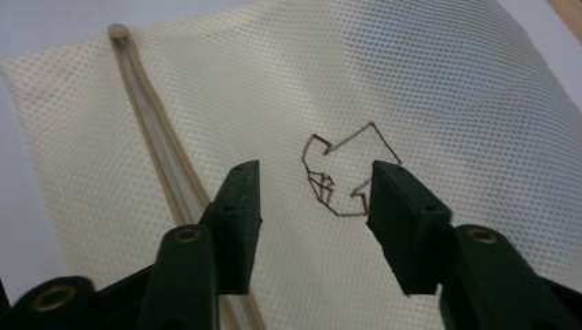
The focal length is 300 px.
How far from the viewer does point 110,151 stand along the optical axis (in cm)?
17.2

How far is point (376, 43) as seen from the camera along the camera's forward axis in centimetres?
20.6

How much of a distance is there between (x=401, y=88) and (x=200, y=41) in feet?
0.472

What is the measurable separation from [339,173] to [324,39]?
0.314ft

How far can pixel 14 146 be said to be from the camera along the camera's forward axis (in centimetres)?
16.6

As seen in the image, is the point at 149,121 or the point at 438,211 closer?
the point at 438,211

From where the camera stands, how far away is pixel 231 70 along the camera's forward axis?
20.7 centimetres

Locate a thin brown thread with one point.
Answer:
(350,138)

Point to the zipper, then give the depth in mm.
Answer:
(154, 150), 177 mm

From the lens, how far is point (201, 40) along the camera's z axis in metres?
0.211

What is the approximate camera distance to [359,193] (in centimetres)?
19.5

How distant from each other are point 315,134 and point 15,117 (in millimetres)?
178

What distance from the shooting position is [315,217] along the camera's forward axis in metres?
0.186

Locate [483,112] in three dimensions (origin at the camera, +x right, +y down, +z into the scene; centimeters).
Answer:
(12.9, -3.5, 19.9)

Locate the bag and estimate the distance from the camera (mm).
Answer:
(425,88), 203 mm

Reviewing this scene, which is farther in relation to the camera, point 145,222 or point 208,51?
point 208,51

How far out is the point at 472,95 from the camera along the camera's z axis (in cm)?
20.0

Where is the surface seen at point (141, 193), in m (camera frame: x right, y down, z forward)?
(-0.085, 0.016, 0.168)

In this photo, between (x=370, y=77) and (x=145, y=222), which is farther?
(x=370, y=77)

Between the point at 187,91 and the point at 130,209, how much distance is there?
0.082 meters
